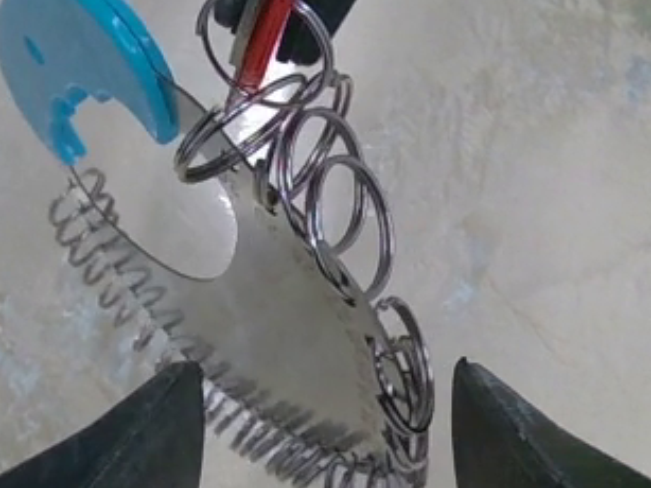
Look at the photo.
<question>How far into the scene is the spot at (630, 124), counting from the camera?</question>
<answer>431mm</answer>
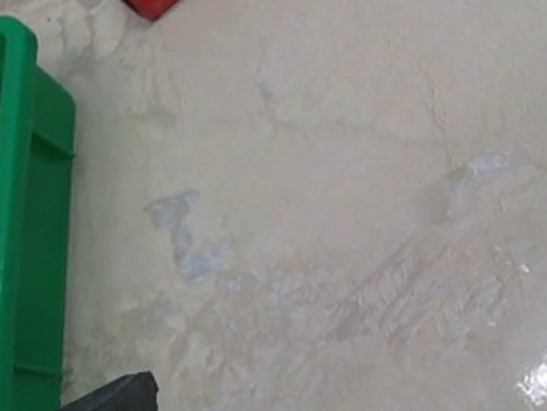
<question>How far into the scene is the spot at (277, 286), counting from the camera?</question>
<answer>371mm</answer>
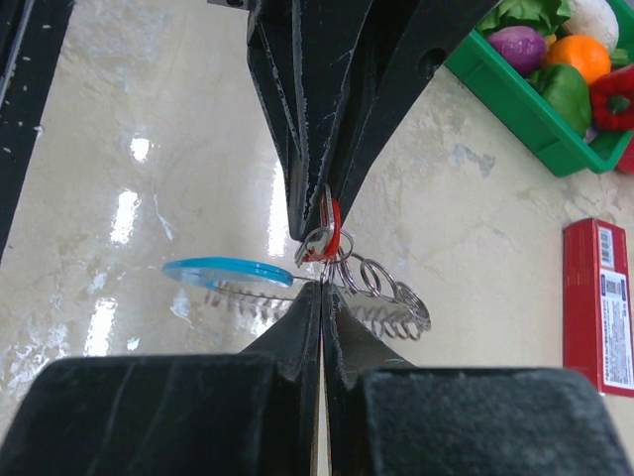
<question>How far into the scene is the spot at (488, 240), counting from the camera?</question>
<answer>437mm</answer>
